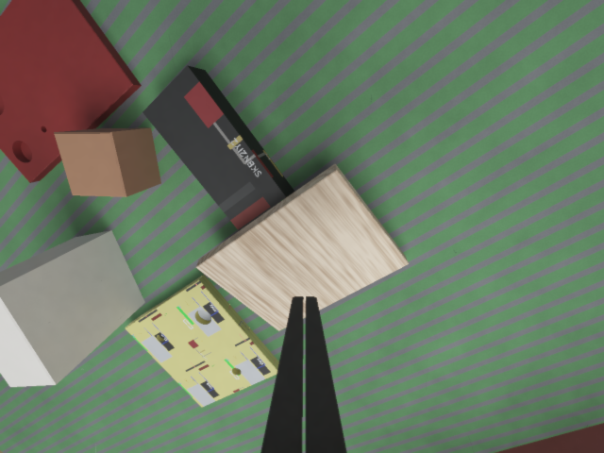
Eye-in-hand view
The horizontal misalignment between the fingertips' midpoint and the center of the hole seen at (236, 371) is 5.6in.
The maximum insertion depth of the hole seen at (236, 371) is 0.2in.
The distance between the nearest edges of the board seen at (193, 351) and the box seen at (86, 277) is 0.3in.
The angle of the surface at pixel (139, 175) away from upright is 0°.
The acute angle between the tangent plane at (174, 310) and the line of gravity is 90°.
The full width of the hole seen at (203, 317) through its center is 0.6in.
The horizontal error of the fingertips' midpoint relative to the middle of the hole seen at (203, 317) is 4.6in.
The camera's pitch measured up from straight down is 23°.
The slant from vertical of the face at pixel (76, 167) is 90°.
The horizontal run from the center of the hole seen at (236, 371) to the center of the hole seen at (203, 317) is 2.4in.
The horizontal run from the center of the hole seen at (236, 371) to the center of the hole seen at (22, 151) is 9.5in.
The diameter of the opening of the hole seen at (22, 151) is 0.6in.
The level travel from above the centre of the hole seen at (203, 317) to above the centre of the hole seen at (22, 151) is 7.2in.
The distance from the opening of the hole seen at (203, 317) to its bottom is 0.2in.
